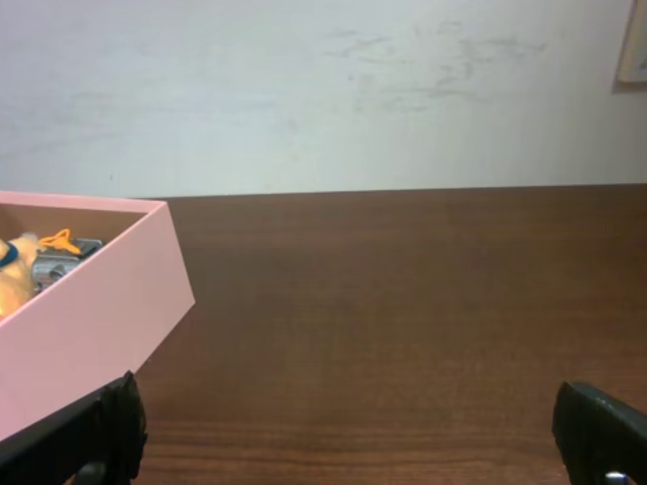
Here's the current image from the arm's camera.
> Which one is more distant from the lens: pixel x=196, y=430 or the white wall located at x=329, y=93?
The white wall located at x=329, y=93
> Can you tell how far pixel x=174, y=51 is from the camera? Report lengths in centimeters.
55 centimeters
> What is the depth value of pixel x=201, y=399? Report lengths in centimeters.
31 centimeters
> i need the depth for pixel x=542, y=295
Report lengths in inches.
15 inches
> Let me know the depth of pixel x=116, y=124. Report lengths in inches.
24 inches
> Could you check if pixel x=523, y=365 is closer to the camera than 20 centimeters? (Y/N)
N
